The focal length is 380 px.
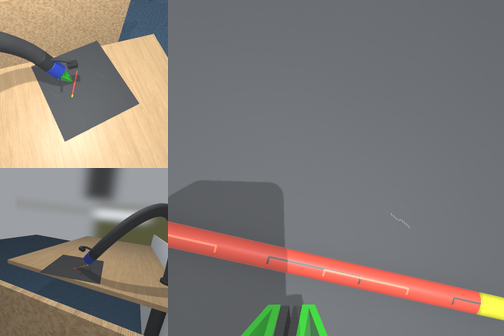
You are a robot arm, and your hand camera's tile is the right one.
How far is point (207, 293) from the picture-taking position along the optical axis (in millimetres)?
120

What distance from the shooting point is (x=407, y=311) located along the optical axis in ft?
0.423

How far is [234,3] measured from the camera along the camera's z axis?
14.9 centimetres

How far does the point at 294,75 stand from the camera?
145mm

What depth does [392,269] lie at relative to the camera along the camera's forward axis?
0.132 metres

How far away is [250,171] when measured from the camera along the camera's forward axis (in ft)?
0.435

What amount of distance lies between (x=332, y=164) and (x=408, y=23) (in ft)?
0.236

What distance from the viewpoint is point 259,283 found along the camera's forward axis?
0.405 feet

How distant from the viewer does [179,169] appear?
0.129 metres

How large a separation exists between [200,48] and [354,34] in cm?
6.0

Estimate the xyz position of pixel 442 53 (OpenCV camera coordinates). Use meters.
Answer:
(0.045, -0.048, 0.160)

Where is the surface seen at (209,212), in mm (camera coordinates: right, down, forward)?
(-42, 15, 127)

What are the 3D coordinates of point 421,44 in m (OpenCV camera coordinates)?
(0.036, -0.052, 0.159)

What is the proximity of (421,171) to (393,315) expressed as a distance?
0.053m

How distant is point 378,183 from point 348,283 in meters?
0.038

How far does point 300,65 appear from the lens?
14.7 centimetres
